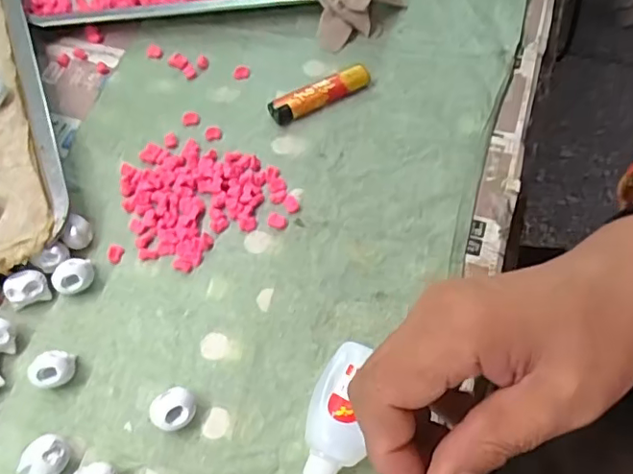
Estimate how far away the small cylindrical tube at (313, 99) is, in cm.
42.1
